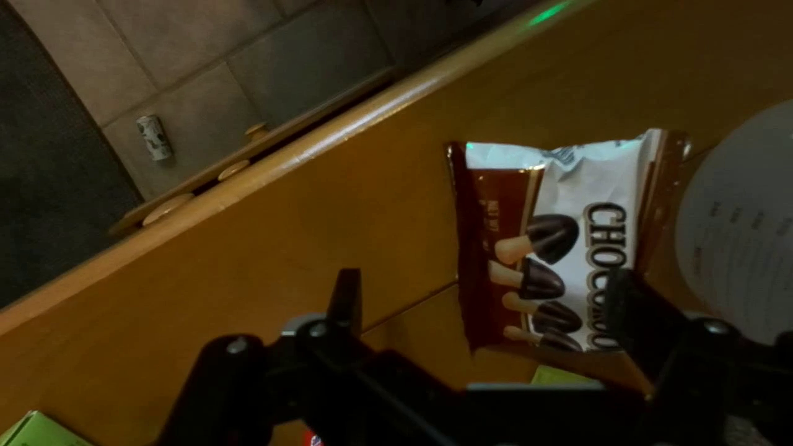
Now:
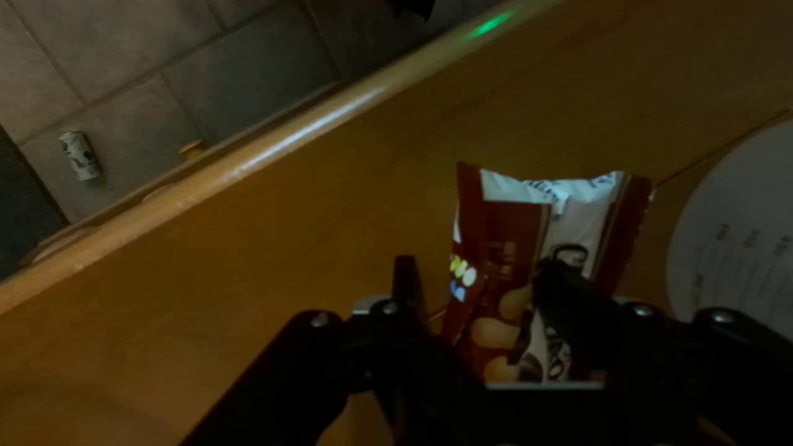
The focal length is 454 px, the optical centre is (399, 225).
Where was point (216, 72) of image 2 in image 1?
[276, 58]
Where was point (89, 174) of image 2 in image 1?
[162, 155]
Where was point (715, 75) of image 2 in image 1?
[757, 55]
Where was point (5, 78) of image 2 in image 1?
[91, 67]
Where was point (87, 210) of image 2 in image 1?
[160, 188]
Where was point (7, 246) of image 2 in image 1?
[91, 219]
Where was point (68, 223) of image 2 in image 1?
[143, 200]
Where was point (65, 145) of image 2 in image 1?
[142, 128]
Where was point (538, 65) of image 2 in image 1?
[590, 47]
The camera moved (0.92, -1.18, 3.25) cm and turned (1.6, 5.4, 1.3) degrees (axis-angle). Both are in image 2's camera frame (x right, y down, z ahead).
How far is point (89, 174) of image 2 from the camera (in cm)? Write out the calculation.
Same point in image 1: (162, 155)
Lens distortion: small
Corrected for the turn = (162, 155) rotated by (-1.6, -5.4, -1.3) degrees = (104, 171)
Parallax in x = 104 - 89 = 15 px
Pixels from centre = 104 - 399 = -295 px
Depth = (focal length * move right - pixels from centre * move ahead) / parallax = (454 * 0.92 - (-295) * 3.25) / 15 = (417.68 - (-958.75)) / 15 = 1376.43 / 15 = 91.8 cm
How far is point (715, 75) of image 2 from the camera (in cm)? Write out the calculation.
Same point in image 1: (757, 55)
Lens distortion: small
Corrected for the turn = (757, 55) rotated by (-1.6, -5.4, -1.3) degrees = (686, 73)
Parallax in x = 686 - 715 = -29 px
Pixels from centre = 686 - 399 = 287 px
Depth = (focal length * move right - pixels from centre * move ahead) / parallax = (454 * 0.92 - 287 * 3.25) / (-29) = (417.68 - 932.75) / (-29) = -515.07 / (-29) = 17.8 cm
